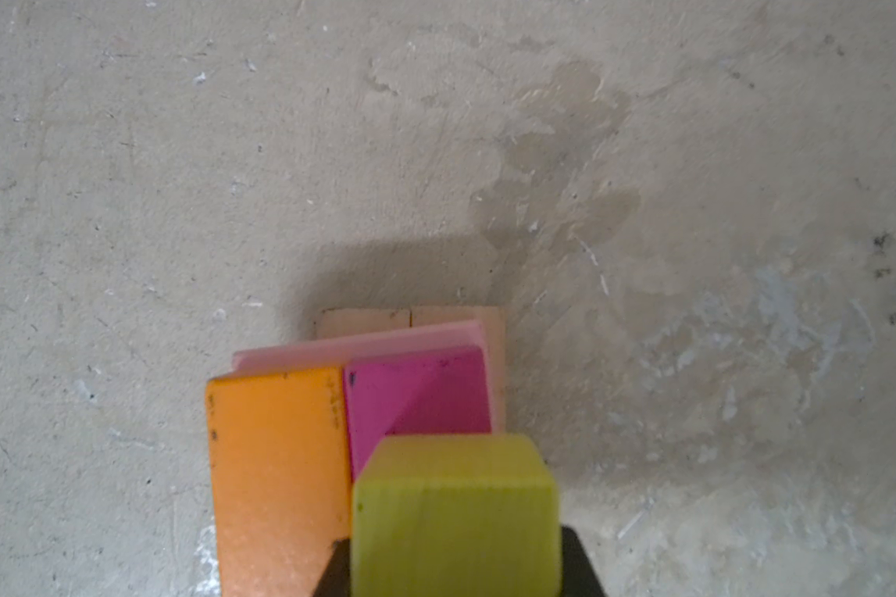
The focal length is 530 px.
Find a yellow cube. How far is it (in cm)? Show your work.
Position in the image: (455, 571)
Endpoints: (351, 572), (561, 572)
Size in pixels = 561 - 351 = 210 px
True size: about 2.9 cm
Depth = focal length * true size / size in pixels = 530 * 2.9 / 210 = 7.3 cm
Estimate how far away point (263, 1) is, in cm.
16.0
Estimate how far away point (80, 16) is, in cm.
16.0
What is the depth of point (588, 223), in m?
0.15
